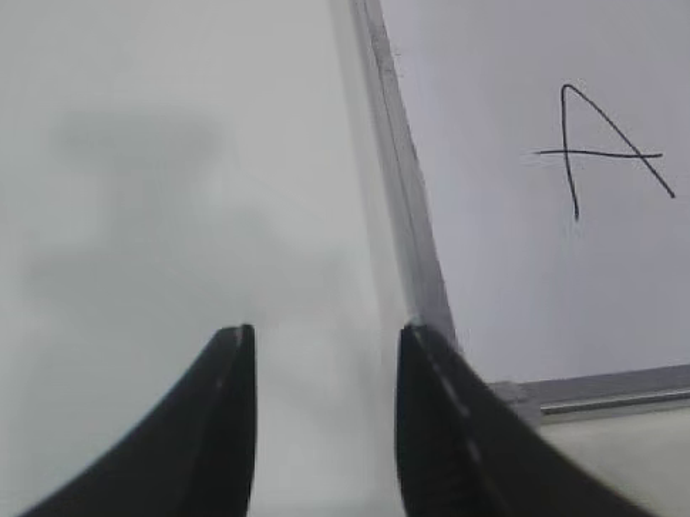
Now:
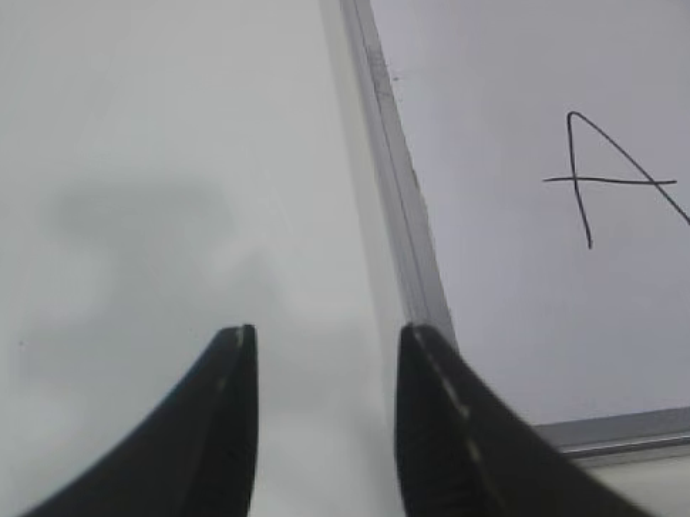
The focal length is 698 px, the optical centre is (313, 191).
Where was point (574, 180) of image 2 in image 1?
[564, 152]
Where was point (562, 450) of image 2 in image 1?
[543, 408]
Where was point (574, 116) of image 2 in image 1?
[567, 88]
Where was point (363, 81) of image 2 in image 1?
[365, 53]
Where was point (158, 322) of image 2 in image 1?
[174, 289]
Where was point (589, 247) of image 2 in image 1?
[576, 219]
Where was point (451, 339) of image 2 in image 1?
[445, 306]
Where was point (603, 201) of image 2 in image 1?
[592, 174]
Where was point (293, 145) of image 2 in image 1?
[298, 118]
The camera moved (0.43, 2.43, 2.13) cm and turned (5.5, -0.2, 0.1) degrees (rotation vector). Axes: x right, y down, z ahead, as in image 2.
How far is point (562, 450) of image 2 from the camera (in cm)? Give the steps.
Same point in image 1: (543, 408)
Lens distortion: small
Corrected for the turn = (543, 408) rotated by (-5.5, 0.2, -0.1) degrees = (554, 484)
Parallax in y = 484 - 450 = 34 px
Pixels from centre = 484 - 191 = 293 px
Depth = (focal length * move down - pixels from centre * move ahead) / parallax = (698 * 2.43 - 293 * 2.13) / 34 = (1696.14 - 624.09) / 34 = 1072.05 / 34 = 31.5 cm
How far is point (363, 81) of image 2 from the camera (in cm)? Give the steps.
Same point in image 1: (365, 53)
Lens distortion: small
Corrected for the turn = (365, 53) rotated by (-5.5, 0.2, -0.1) degrees = (367, 121)
Parallax in y = 121 - 81 = 40 px
Pixels from centre = 121 - 191 = -70 px
Depth = (focal length * move down - pixels from centre * move ahead) / parallax = (698 * 2.43 - (-70) * 2.13) / 40 = (1696.14 - (-149.1)) / 40 = 1845.24 / 40 = 46.1 cm
